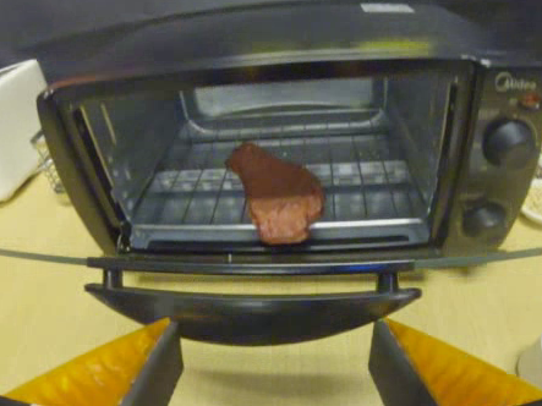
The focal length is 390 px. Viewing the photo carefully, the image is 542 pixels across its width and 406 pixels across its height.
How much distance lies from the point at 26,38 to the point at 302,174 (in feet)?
1.997

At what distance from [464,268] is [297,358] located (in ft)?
0.550

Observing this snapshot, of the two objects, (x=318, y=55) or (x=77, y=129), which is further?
(x=77, y=129)

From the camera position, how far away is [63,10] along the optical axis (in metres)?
0.526

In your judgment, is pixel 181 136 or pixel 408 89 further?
pixel 181 136

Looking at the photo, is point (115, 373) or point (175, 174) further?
point (175, 174)

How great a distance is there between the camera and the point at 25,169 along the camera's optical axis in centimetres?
49.2

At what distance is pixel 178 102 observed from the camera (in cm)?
43.9

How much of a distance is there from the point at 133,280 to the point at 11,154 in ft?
1.021

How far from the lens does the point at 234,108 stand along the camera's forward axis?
1.550 feet

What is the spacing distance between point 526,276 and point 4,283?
50.7cm

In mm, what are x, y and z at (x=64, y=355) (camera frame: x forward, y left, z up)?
(267, 169, -146)

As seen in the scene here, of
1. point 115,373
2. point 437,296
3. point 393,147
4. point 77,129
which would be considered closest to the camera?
point 115,373

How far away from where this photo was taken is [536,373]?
18.5 cm

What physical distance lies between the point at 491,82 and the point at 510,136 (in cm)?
4.1

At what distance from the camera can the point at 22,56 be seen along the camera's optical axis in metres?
0.572

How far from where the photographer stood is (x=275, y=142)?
42.5 centimetres

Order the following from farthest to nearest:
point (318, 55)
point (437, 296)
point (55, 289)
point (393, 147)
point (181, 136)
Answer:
point (181, 136), point (393, 147), point (55, 289), point (437, 296), point (318, 55)

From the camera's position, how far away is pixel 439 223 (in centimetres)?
28.1

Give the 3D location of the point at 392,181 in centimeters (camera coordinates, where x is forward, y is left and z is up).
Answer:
(33.7, -10.7, 2.1)

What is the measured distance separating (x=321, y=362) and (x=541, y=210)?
0.277 metres

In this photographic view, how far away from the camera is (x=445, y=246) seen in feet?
0.948

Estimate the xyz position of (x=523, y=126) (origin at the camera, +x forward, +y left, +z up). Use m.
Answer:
(0.204, -0.157, 0.052)
